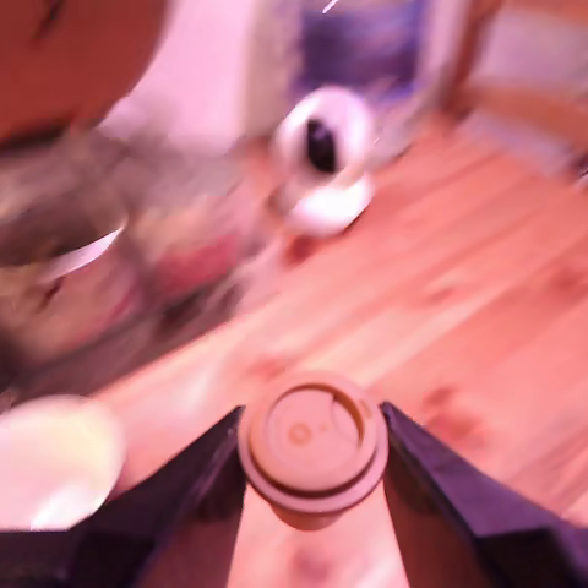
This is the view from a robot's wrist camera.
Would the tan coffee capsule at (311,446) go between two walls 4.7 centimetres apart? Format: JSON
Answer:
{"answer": true}
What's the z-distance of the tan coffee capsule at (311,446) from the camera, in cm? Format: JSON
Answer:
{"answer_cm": 11}
